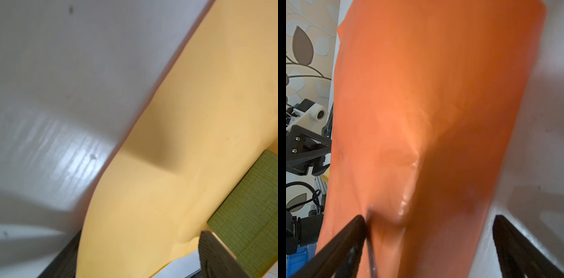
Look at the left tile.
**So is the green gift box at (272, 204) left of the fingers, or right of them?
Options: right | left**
right

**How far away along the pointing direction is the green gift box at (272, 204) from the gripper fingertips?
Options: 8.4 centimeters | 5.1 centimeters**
8.4 centimeters

